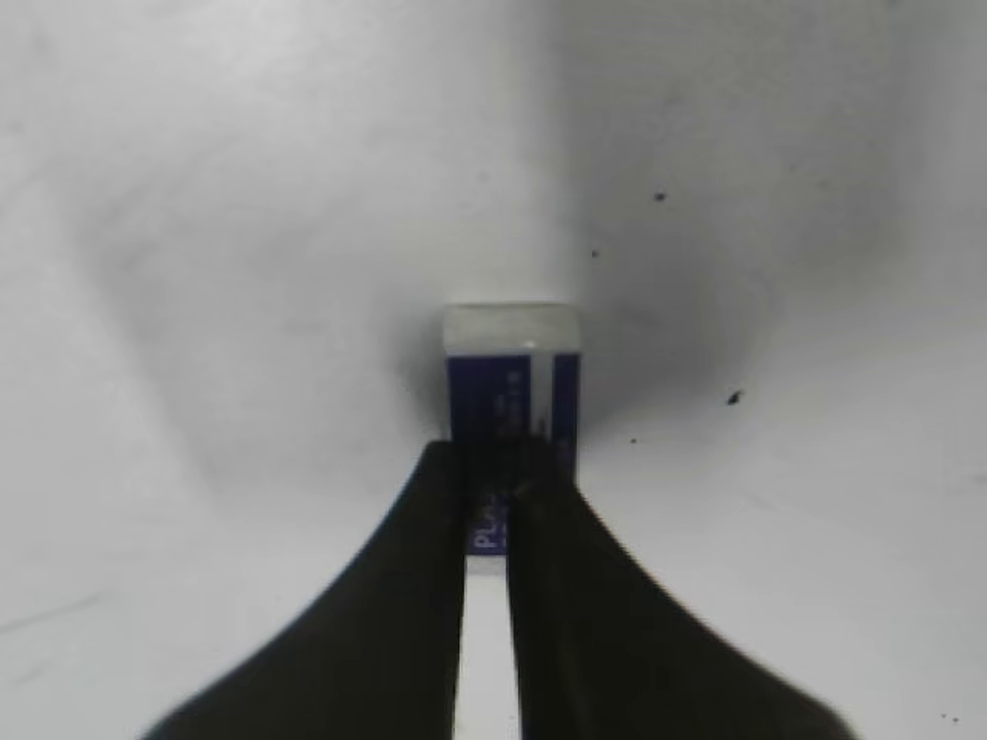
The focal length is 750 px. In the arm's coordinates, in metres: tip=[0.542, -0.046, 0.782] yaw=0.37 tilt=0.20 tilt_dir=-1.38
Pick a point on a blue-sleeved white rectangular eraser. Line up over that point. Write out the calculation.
Blue-sleeved white rectangular eraser: pixel (512, 386)
Spot straight below the gripper: (489, 499)
Offset right in the image ~ 0.003 m
Offset up in the image ~ 0.021 m
Image right, in the arm's axes = (cos(yaw), sin(yaw)) = (cos(0.37), sin(0.37)) = (0.932, 0.362)
Image up, in the arm's axes = (-sin(yaw), cos(yaw)) = (-0.362, 0.932)
Move = offset right * image right + offset up * image up = 0.003 * (0.932, 0.362) + 0.021 * (-0.362, 0.932) = (-0.005, 0.021) m
New position = tip + move = (0.542, -0.046) + (-0.005, 0.021) = (0.537, -0.025) m
Distance to move = sqrt((-0.005)**2 + 0.021**2) = 0.022 m
Already lined up (within 0.02 m)? 0.022 >= 0.02, so no
